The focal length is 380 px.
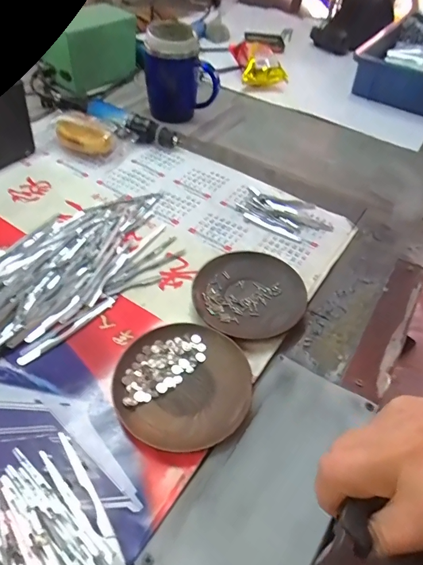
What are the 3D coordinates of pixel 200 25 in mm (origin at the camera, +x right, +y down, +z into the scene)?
(-28, -680, 999)

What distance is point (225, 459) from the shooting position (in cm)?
29.1

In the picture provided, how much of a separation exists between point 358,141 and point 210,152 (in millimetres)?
263

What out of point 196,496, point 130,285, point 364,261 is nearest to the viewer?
point 196,496

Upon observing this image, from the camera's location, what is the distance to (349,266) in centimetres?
44.8

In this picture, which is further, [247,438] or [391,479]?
[247,438]

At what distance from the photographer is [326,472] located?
0.20 metres

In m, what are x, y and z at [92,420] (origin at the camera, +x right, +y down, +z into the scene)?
(-0.098, 0.113, 0.309)

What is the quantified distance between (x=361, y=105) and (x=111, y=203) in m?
0.65

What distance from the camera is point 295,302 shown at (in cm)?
38.4

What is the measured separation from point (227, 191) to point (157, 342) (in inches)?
10.79

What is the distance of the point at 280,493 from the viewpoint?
0.27m

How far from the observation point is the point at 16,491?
265 mm

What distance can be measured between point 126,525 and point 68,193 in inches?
16.20

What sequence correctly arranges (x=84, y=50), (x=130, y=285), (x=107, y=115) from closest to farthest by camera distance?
(x=130, y=285)
(x=107, y=115)
(x=84, y=50)

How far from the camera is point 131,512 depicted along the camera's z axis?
26.7 cm

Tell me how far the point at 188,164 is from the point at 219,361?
13.89 inches

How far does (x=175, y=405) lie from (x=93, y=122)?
1.454 ft

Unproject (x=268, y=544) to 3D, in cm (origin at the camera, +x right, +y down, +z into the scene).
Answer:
(3.8, 17.5, 25.3)

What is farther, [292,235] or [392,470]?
[292,235]

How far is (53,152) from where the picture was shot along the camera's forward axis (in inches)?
22.78

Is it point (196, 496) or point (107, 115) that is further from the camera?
point (107, 115)

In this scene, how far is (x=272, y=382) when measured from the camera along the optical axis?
33.6 centimetres
